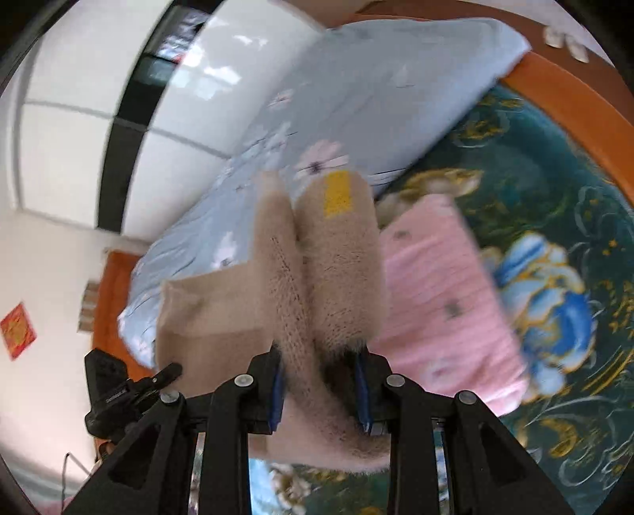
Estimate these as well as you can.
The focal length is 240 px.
**Question:** Ranking the folded pink garment seen at column 444, row 293 and the surface at column 357, row 350 by distance from the camera, which comes out farther? Use a full sentence.
**Answer:** Between the folded pink garment seen at column 444, row 293 and the surface at column 357, row 350, the one lying at greater depth is the folded pink garment seen at column 444, row 293.

**Question:** please estimate depth for the surface at column 350, row 228
Use a full sentence.
**Answer:** The distance from the camera to the surface at column 350, row 228 comes out to 11.3 cm.

**Question:** Please tell me the depth of the surface at column 427, row 378 as seen from the camera. Use a full sentence.
**Answer:** The surface at column 427, row 378 appears at a camera distance of 17.8 cm.

**Question:** Give me the depth of the surface at column 373, row 124. Use a full sentence.
**Answer:** By my estimate, the surface at column 373, row 124 is 29.7 cm from the camera.

**Question:** Judge whether the surface at column 316, row 359 lies more than 5 cm away from the camera. Write 1 for yes and 0 for no.
**Answer:** 1

**Question:** depth check: the surface at column 399, row 128 beyond the surface at column 289, row 228? Write 1 for yes and 0 for no.
**Answer:** 1

